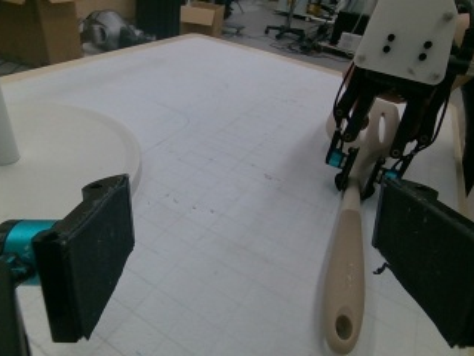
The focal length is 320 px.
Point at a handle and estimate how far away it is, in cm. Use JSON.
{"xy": [342, 295], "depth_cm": 18.4}
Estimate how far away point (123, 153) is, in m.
0.28
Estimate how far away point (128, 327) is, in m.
0.17
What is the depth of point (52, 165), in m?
0.26
